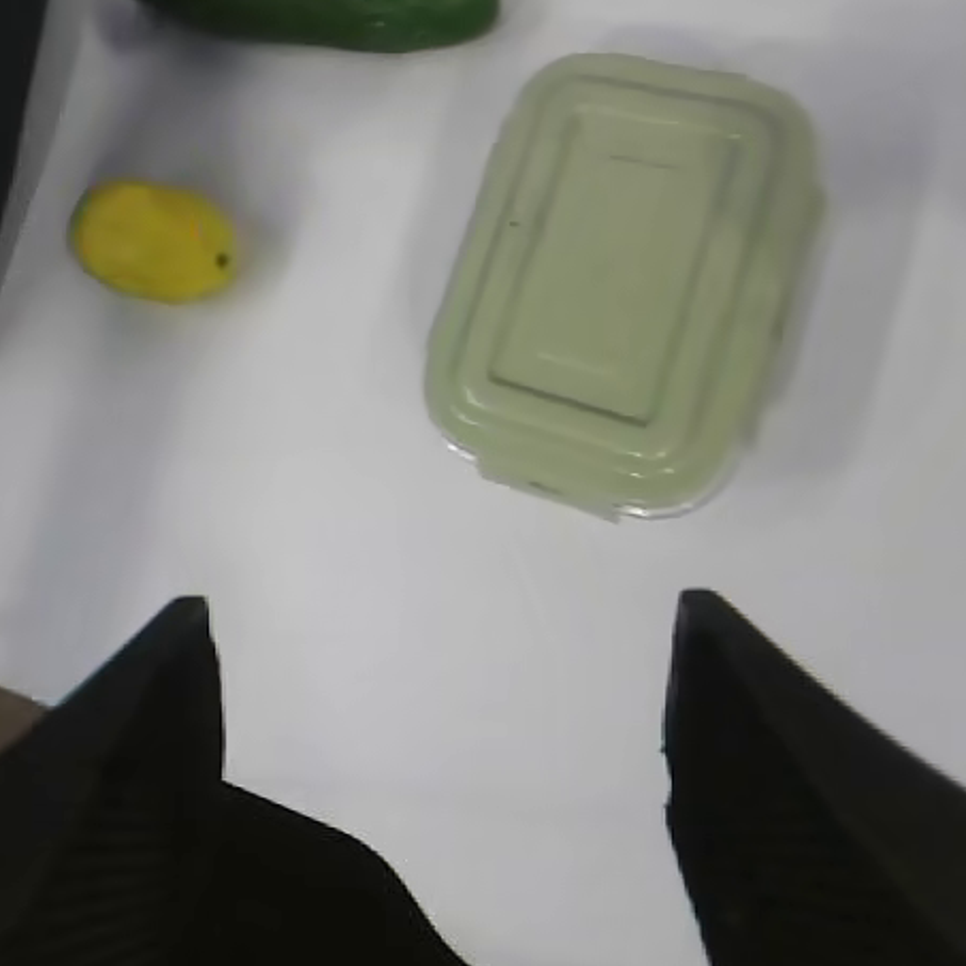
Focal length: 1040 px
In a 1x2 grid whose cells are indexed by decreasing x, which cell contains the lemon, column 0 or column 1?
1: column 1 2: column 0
1: column 1
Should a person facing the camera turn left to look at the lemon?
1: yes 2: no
2: no
